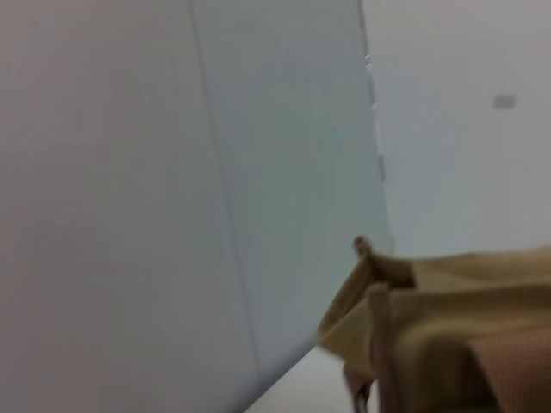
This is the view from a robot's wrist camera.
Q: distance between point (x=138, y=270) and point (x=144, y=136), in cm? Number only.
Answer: 12.9
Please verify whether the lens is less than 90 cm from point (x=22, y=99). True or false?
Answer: True.
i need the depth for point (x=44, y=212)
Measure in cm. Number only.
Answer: 42.1
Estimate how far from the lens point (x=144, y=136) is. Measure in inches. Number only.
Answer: 20.0
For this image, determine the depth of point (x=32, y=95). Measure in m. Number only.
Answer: 0.416
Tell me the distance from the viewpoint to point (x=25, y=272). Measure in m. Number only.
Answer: 0.407
